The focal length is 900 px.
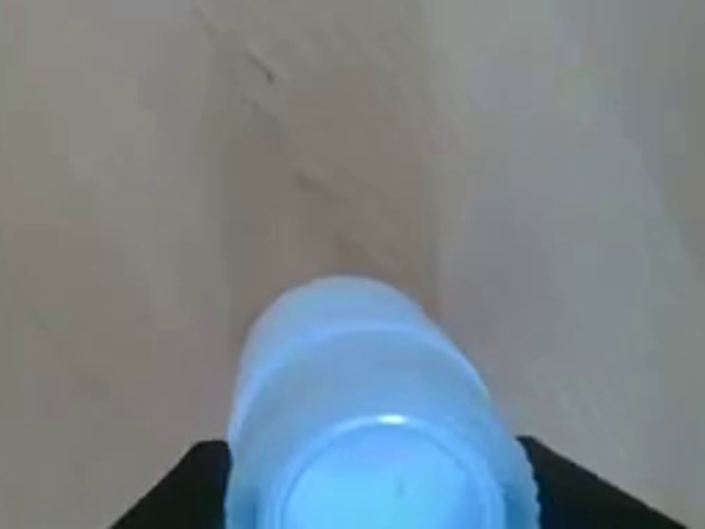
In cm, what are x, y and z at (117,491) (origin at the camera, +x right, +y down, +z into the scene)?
(-4.0, 3.9, 14.8)

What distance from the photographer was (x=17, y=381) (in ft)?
0.473

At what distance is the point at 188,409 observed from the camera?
147mm

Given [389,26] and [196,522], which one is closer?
[196,522]

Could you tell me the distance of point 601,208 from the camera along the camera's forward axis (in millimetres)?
148

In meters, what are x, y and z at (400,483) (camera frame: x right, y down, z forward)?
(0.005, 0.022, 0.087)

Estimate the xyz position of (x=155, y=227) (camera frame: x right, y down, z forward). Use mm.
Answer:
(-32, -6, 143)

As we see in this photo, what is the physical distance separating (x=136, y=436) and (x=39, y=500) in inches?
0.81

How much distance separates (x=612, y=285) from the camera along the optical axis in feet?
0.491

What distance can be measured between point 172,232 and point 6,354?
3.4 centimetres

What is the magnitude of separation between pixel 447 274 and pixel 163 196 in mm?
48

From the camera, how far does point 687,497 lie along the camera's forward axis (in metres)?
0.155

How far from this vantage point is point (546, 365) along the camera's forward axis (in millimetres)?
150

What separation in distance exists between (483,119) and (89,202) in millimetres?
64

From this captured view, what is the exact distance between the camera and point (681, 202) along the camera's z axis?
149mm

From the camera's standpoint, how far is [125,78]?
0.140 meters

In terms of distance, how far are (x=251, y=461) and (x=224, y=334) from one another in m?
0.059

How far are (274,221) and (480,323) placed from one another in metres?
0.038

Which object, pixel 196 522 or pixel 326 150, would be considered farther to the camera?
pixel 326 150

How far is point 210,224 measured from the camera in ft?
0.471
